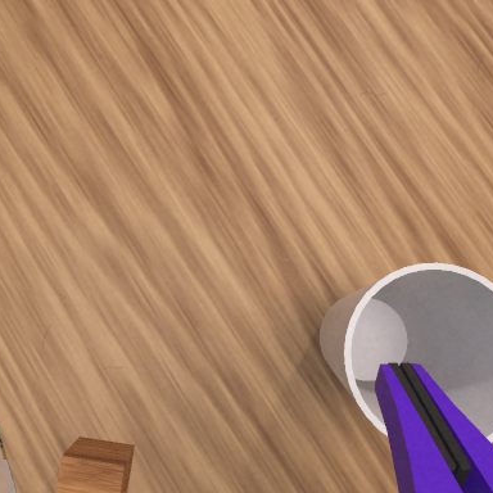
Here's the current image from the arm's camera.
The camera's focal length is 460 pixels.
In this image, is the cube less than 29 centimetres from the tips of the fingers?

Yes.

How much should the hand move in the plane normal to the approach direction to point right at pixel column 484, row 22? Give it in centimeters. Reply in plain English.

In the plane at right angles to the fingers, the tool must move to align with pixel column 484, row 22 by 15.9 centimetres right and 6.5 centimetres up.

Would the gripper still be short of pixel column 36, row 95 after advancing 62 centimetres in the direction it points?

No.

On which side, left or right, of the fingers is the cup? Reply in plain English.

Horizontally, the cup is offset from the gripper to the right.

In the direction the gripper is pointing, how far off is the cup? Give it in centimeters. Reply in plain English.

Ignoring sideways offset, the cup is ahead of the fingertips along the tool axis by 11.9 centimetres.

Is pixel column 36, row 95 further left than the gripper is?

Yes.

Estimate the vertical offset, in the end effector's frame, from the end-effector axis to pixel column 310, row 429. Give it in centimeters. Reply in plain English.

To line the gripper up with pixel column 310, row 429 in its own frame, it must move 16.1 centimetres down.

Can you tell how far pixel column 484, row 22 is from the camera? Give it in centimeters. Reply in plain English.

Measured from the camera, pixel column 484, row 22 is 32.2 centimetres away.

